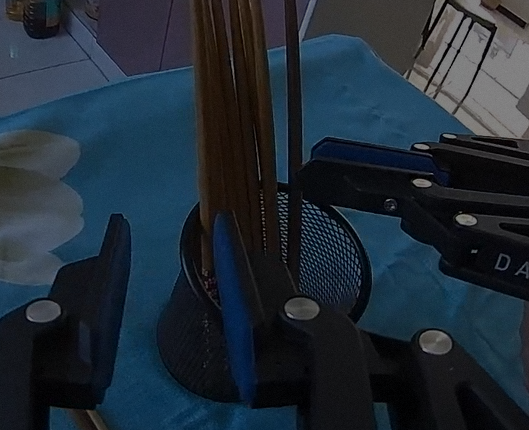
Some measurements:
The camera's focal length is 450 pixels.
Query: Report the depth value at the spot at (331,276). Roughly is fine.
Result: around 23cm
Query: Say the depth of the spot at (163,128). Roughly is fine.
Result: around 35cm
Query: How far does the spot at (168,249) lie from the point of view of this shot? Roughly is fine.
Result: around 29cm
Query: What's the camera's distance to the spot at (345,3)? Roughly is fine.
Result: around 79cm
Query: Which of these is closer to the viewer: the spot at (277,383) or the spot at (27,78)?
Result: the spot at (277,383)
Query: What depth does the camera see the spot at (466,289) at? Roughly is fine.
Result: around 35cm
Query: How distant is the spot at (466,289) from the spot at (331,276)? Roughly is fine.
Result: around 19cm
